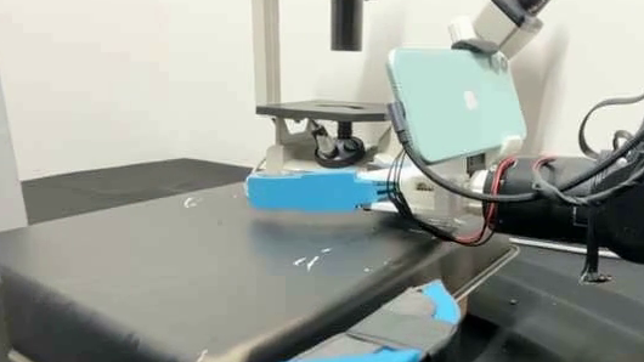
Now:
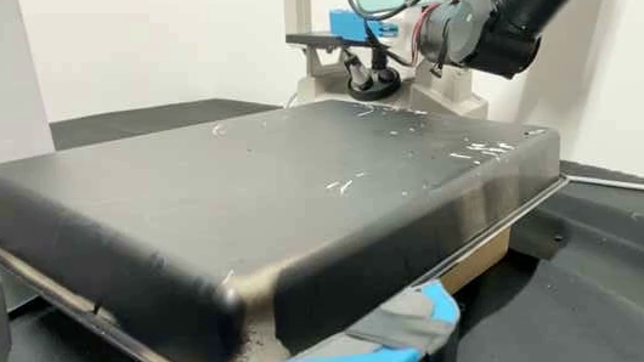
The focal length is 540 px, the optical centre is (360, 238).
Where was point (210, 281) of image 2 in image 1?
[185, 360]
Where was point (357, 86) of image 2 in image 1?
[324, 155]
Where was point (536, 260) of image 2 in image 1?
[493, 326]
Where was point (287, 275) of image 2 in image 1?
[257, 353]
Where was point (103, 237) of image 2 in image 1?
[80, 316]
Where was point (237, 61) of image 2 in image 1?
[208, 125]
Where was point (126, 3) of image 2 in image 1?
[100, 69]
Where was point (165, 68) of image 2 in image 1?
[136, 131]
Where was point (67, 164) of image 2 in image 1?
[42, 239]
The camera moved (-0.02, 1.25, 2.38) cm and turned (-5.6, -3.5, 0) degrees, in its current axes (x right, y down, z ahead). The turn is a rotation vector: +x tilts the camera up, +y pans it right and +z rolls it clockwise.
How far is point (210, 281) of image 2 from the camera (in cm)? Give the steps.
Match in image 1: (185, 360)
Lens distortion: small
Corrected for the turn = (185, 360) rotated by (5.6, 3.5, 0) degrees = (223, 304)
Shift in y = 304 - 281 = 23 px
Pixels from centre = 304 - 238 = 66 px
Depth = (focal length · move down - pixels from centre · move ahead) / shift = (540 · 1.25 - 66 · 2.38) / 23 = (675 - 157.08) / 23 = 517.92 / 23 = 22.5 cm
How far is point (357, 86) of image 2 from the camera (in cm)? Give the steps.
Match in image 1: (324, 155)
Lens distortion: small
Corrected for the turn = (324, 155) rotated by (5.6, 3.5, 0) degrees = (357, 100)
Shift in y = 100 - 86 = 14 px
Pixels from centre = 100 - 238 = -138 px
Depth = (focal length · move down - pixels from centre · move ahead) / shift = (540 · 1.25 - (-138) · 2.38) / 14 = (675 - (-328.44)) / 14 = 1003.44 / 14 = 71.7 cm
